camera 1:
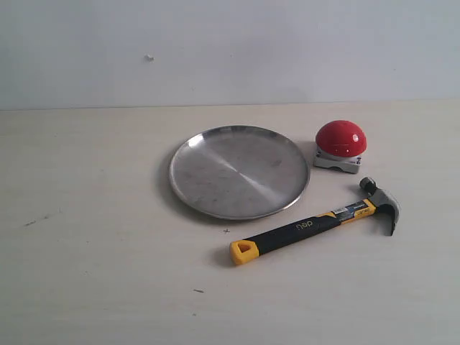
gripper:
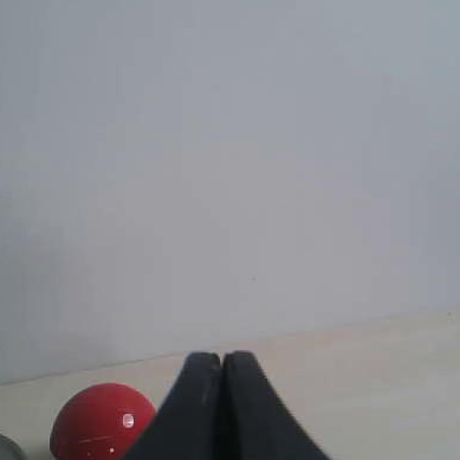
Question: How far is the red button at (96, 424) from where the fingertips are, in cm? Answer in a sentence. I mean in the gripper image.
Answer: It measures 38.6 centimetres.

